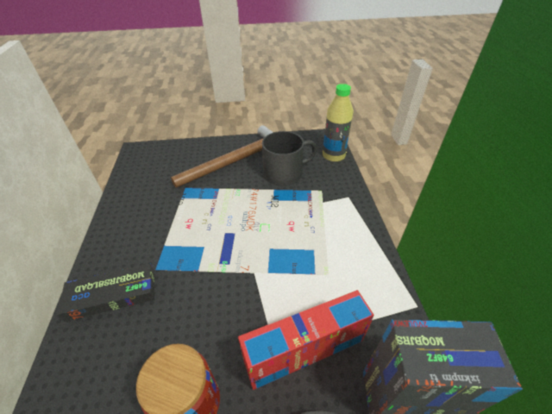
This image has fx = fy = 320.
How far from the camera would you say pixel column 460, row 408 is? 320 mm
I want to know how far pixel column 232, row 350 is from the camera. 449 mm
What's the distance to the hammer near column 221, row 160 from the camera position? 723 mm
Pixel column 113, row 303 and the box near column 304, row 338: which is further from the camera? pixel column 113, row 303
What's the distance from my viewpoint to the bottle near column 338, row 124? 684 mm
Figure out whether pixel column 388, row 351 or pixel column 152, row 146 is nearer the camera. pixel column 388, row 351
